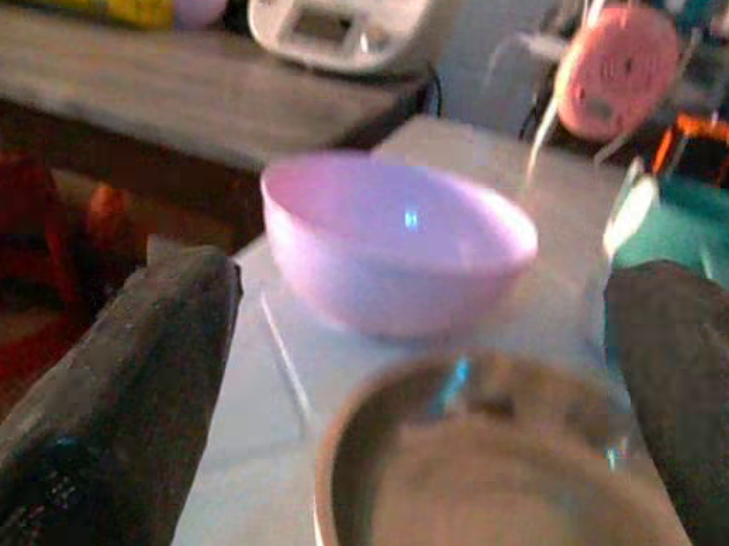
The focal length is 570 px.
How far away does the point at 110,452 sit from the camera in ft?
0.20

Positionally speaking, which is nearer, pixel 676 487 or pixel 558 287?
pixel 676 487

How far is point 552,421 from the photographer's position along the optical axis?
25.0 cm

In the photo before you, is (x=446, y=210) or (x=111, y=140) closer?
(x=446, y=210)

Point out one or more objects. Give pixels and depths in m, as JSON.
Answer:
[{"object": "steel plate", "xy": [501, 510], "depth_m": 0.217}]

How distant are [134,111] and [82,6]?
1.562ft

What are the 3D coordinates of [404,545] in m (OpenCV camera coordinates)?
(0.013, 0.090, 0.195)

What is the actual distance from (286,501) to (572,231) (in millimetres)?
386

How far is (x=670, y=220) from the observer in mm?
280

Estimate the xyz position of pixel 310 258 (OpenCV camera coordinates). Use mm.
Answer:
(-25, -7, 265)

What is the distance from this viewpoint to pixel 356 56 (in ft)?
2.72

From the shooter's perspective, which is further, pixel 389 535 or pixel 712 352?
pixel 389 535

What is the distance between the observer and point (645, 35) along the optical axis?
0.65m

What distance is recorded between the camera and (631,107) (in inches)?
26.97

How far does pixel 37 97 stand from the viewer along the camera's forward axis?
0.56 m

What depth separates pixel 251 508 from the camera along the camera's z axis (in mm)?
196

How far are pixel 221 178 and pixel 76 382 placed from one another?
1.675 ft
